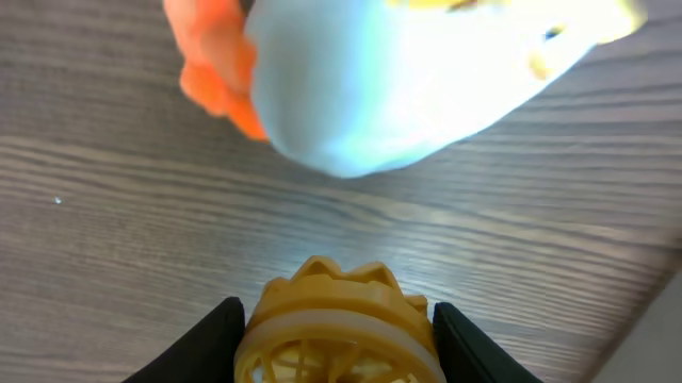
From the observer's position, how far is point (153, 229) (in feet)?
0.66

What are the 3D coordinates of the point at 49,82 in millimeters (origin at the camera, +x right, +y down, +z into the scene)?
(-148, -56, 174)

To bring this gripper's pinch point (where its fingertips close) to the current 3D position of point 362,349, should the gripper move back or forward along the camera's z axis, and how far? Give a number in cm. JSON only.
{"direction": "back", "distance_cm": 2.4}

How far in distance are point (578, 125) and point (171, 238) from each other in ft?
0.74

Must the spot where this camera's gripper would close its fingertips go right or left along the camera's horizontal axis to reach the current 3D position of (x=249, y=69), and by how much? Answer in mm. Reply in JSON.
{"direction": "left", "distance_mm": 32}

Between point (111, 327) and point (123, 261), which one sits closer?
point (123, 261)

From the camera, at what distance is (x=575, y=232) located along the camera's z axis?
187mm

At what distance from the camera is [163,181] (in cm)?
19.0

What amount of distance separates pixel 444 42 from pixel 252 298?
0.18 meters

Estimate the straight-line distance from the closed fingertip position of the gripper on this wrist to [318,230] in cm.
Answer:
10.3

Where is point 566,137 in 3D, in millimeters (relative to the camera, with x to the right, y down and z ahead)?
(110, -27, 169)

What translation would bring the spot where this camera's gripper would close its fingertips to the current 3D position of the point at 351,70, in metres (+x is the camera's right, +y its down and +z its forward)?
(0.004, -0.074, 0.018)

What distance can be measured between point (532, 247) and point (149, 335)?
250 millimetres

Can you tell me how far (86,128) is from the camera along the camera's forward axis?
0.18m

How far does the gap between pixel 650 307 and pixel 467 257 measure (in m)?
0.11

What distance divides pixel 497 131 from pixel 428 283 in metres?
0.10

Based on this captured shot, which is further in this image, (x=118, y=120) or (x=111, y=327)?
(x=111, y=327)

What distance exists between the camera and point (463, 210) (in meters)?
0.19

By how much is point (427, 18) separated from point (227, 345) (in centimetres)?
10.5

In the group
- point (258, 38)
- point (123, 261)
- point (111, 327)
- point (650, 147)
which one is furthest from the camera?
point (111, 327)

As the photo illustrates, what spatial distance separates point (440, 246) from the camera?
0.641 ft

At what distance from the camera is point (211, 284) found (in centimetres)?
21.5

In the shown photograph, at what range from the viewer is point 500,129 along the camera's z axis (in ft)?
0.56

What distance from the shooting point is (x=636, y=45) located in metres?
0.15

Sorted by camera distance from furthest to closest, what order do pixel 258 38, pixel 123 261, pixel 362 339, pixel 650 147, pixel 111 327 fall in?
pixel 111 327 → pixel 123 261 → pixel 650 147 → pixel 258 38 → pixel 362 339

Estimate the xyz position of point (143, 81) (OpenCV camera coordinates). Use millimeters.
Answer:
(-99, -56, 171)
